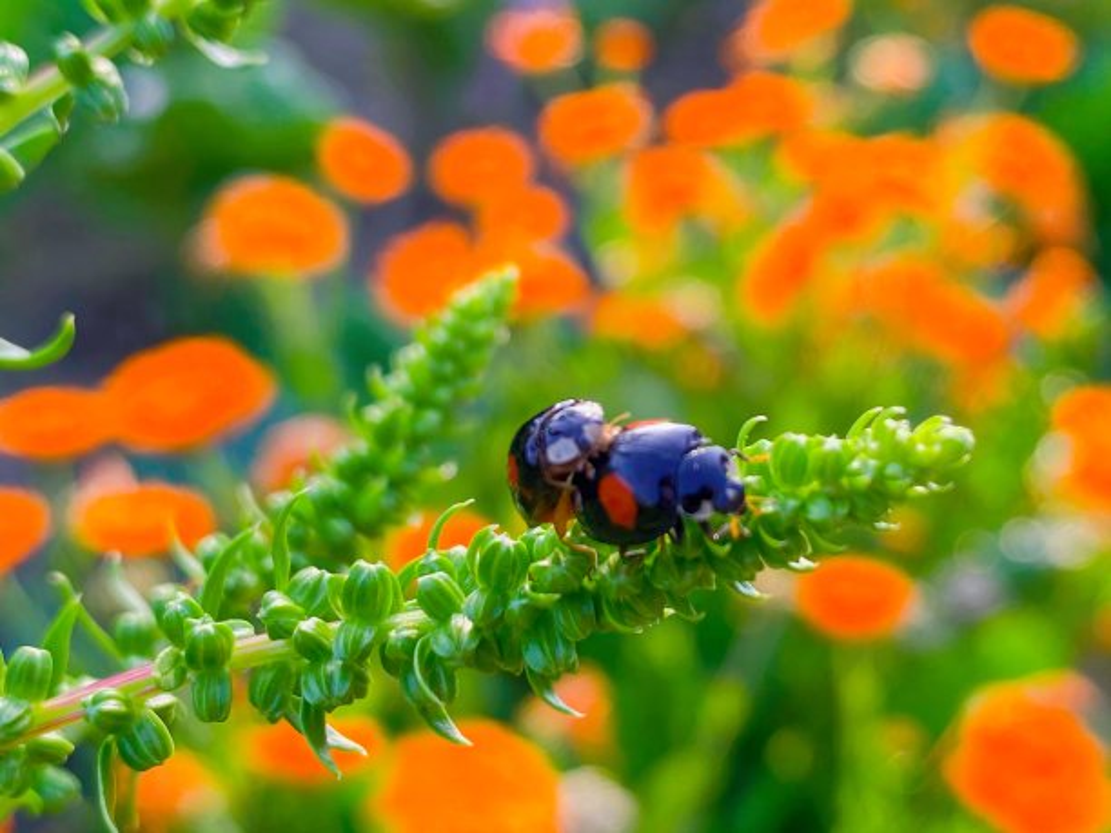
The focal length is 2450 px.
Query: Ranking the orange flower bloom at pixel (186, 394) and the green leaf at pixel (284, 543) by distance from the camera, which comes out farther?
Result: the orange flower bloom
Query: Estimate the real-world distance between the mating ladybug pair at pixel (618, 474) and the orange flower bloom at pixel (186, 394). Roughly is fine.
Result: about 210 mm
